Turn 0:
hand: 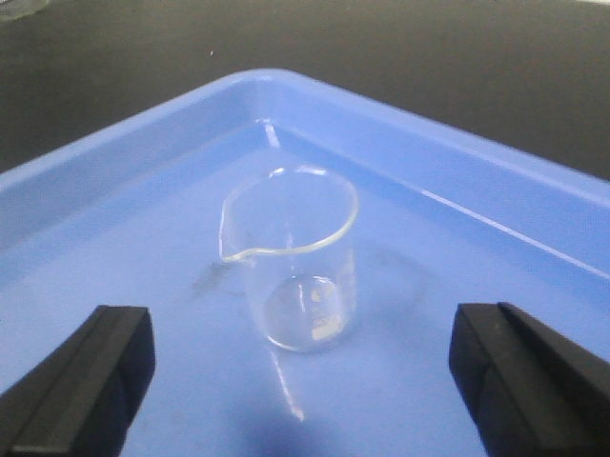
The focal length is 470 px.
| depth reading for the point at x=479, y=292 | 209 millimetres |
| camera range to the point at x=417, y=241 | 235 millimetres |
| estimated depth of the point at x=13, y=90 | 425 millimetres |
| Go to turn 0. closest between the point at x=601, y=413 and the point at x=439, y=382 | the point at x=601, y=413 |
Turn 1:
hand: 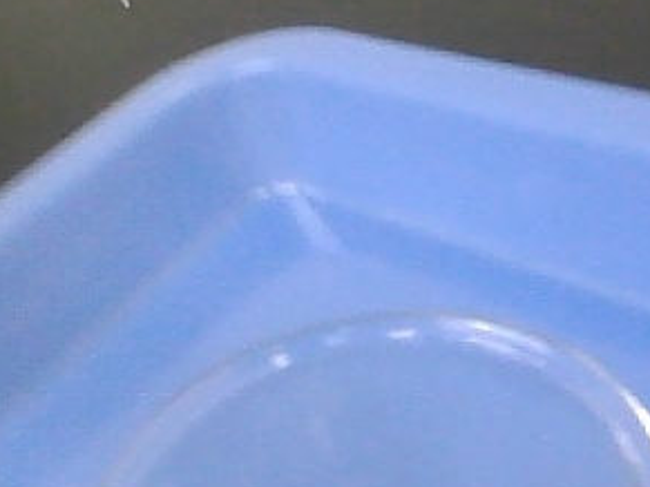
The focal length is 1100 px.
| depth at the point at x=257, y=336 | 254 millimetres |
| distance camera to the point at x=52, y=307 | 243 millimetres |
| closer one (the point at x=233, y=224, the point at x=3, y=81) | the point at x=233, y=224 |
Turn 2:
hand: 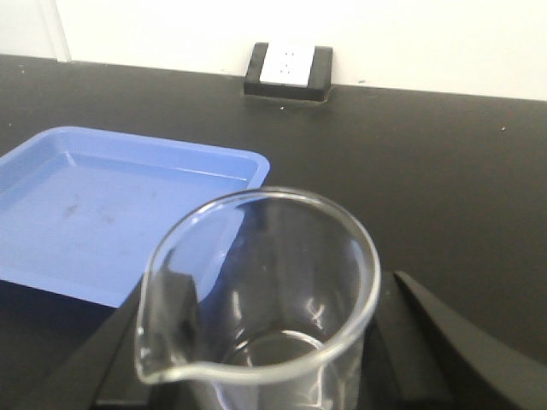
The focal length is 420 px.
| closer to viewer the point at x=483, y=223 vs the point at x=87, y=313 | the point at x=87, y=313 |
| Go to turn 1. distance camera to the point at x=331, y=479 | 127 millimetres |
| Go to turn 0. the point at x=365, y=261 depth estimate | 231 millimetres |
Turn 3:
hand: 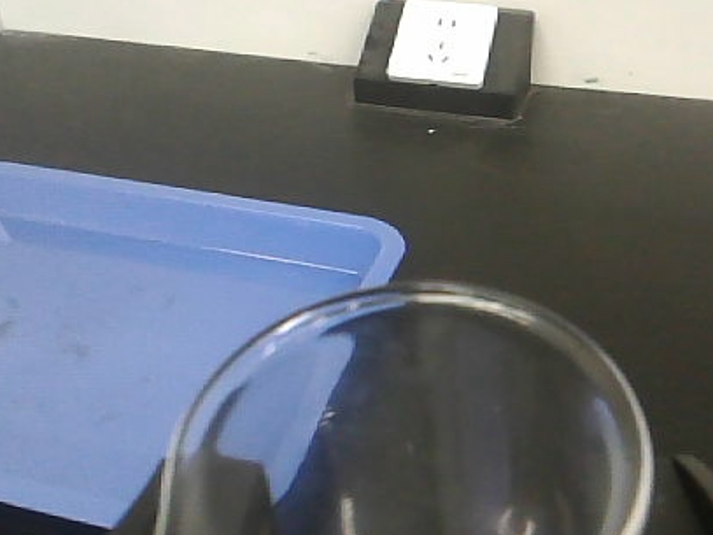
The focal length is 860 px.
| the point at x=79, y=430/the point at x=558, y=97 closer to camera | the point at x=79, y=430 |
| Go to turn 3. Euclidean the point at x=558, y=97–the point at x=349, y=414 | 715 millimetres |
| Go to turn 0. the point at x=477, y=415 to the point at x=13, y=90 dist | 468 millimetres |
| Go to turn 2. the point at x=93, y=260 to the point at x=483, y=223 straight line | 417 millimetres |
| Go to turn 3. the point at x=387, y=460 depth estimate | 125 millimetres |
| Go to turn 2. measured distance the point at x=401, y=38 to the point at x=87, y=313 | 653 millimetres |
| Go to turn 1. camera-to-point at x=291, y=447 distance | 125 millimetres |
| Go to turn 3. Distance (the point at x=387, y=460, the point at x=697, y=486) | 44 millimetres |
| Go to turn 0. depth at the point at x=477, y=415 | 93 millimetres |
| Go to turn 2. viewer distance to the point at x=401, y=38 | 743 millimetres |
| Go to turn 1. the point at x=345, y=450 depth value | 126 millimetres |
